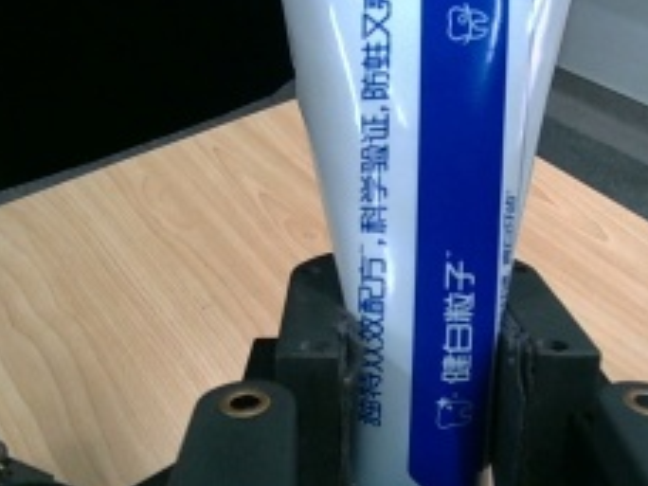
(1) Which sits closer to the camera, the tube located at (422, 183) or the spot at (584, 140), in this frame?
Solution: the tube located at (422, 183)
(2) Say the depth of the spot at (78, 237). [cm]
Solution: 43.7 centimetres
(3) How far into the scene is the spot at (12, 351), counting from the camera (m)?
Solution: 0.363 metres
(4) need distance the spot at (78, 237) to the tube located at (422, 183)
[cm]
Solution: 40.4 centimetres
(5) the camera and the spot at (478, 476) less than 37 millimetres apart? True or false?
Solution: false
